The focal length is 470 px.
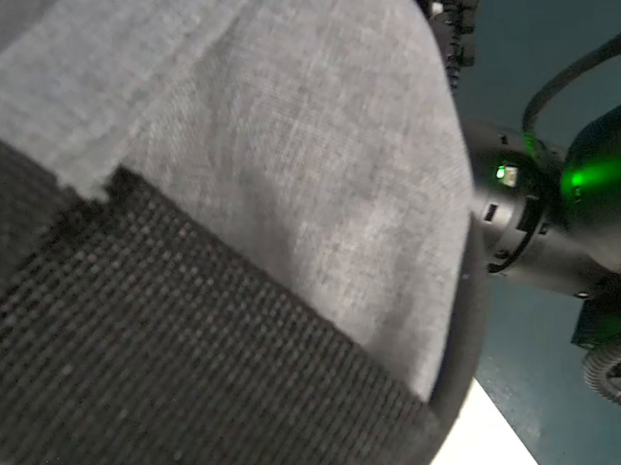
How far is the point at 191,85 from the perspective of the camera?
0.251ft

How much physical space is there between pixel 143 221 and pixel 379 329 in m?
0.038

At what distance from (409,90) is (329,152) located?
1.9 cm

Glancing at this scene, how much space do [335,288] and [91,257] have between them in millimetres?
35

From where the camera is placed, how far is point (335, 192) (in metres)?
0.075

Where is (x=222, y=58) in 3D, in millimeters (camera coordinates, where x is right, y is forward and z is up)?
(-14, 79, 25)

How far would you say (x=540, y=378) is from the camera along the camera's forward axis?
0.319 meters

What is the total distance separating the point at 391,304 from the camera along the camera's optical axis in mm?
71

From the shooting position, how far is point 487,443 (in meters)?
0.296

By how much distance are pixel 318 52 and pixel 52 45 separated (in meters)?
0.039

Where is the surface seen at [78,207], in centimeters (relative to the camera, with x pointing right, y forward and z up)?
(-3.1, 6.3, 0.3)

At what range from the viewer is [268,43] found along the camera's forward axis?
3.16 inches

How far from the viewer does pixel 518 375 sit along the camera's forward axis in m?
0.315

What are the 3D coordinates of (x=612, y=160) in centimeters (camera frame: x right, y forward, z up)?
(9.1, 14.9, 1.9)

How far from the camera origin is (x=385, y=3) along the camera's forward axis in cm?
8.8

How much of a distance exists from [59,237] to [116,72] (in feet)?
0.076

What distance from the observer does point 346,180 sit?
76 millimetres

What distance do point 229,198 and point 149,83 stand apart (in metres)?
0.019
